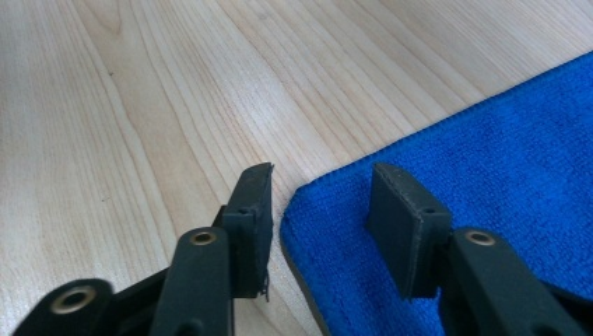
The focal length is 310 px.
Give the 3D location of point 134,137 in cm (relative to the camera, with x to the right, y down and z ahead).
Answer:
(-6.8, -1.3, 12.9)

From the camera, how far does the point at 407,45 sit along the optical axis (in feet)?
0.496

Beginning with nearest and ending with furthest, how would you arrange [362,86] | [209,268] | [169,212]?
[209,268] → [169,212] → [362,86]

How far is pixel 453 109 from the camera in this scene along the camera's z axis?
0.133 m

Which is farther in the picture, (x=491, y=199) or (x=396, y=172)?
(x=491, y=199)

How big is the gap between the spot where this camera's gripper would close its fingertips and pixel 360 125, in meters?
0.036

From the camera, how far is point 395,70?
5.66 inches

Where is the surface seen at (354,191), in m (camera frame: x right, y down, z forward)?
(0.022, 0.009, 0.117)

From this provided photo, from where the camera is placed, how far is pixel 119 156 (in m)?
0.125

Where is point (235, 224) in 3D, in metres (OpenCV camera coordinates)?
(-0.014, 0.013, 0.071)

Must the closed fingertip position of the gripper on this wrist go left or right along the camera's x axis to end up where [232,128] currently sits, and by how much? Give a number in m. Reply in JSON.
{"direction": "left", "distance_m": 0.036}

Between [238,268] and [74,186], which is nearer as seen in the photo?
[238,268]

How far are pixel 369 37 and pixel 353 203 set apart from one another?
9.1 centimetres

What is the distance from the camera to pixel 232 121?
0.132 meters

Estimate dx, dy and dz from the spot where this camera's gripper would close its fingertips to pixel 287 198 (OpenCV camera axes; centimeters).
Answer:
(-1.2, 0.5, 0.4)

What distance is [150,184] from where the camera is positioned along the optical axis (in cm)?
11.9

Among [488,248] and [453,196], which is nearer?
[488,248]

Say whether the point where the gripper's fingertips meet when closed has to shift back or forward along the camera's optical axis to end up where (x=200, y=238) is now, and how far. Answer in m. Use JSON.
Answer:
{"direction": "back", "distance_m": 0.044}

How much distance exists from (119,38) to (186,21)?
3.5 centimetres

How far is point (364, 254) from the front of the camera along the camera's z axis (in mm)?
106

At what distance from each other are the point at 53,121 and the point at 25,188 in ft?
0.105

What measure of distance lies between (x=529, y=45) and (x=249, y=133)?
0.476 feet

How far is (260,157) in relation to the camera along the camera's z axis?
124mm

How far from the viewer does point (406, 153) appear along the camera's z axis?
0.405 feet

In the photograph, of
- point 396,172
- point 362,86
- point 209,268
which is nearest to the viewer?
point 209,268

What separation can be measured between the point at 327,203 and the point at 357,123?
1.53 inches
